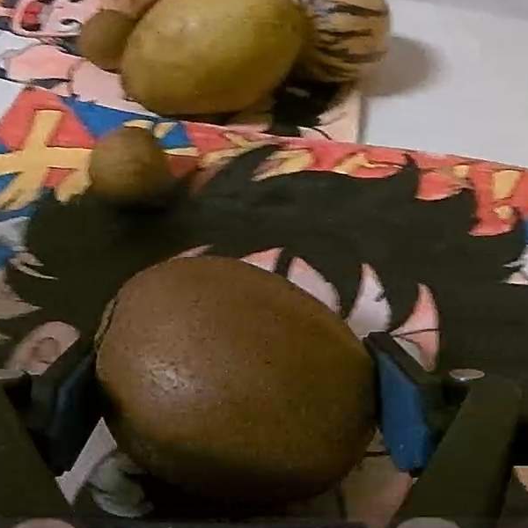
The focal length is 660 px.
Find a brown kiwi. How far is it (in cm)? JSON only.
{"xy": [235, 378], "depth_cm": 11.2}
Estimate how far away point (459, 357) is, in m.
0.177
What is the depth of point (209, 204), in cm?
22.4
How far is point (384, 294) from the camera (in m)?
0.194
